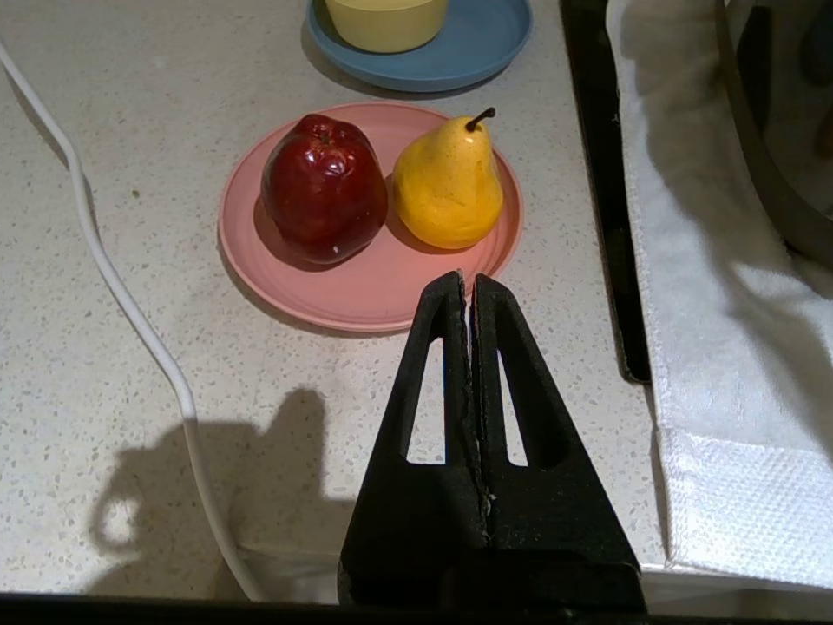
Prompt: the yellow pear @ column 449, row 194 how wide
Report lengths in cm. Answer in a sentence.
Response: In reality, the yellow pear @ column 449, row 194 is 6.3cm wide.

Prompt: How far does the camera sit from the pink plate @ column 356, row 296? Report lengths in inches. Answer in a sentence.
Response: The depth of the pink plate @ column 356, row 296 is 14.1in.

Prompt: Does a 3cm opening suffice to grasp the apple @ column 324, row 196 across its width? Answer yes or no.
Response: No

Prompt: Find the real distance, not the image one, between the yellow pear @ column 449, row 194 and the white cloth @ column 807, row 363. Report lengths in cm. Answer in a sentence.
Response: distance from the yellow pear @ column 449, row 194 to the white cloth @ column 807, row 363 is roughly 23.5cm

